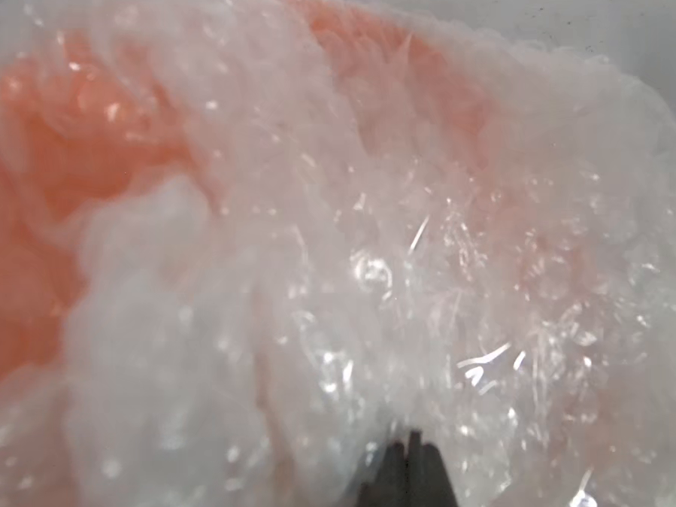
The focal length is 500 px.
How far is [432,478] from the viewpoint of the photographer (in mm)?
86

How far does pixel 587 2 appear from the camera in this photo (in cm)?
18.6

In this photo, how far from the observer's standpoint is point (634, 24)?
201 mm

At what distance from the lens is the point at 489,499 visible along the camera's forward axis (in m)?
0.115

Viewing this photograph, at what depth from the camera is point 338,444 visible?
9.9cm

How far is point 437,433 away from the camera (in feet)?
0.352
